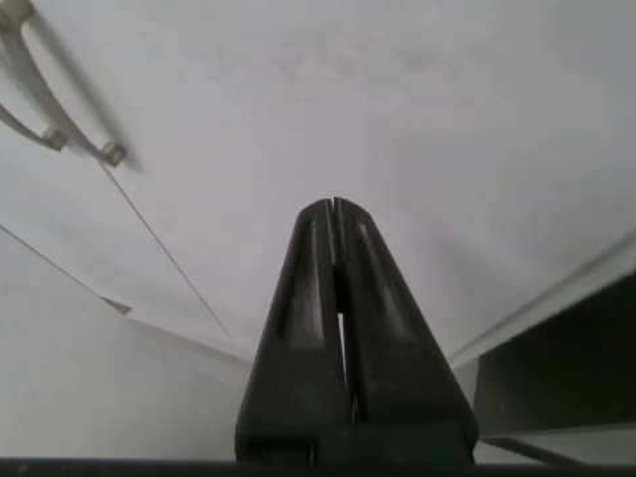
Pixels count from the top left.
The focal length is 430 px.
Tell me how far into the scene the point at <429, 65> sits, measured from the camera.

Close to 0.181 m.

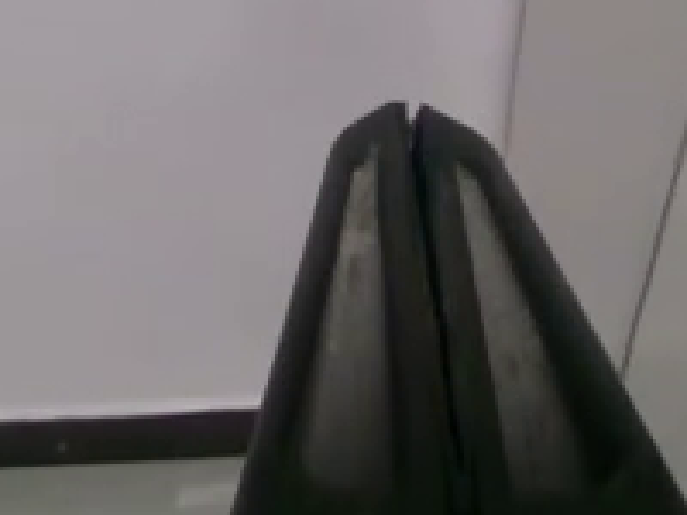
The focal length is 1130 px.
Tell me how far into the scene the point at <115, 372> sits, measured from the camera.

Close to 0.995 m.

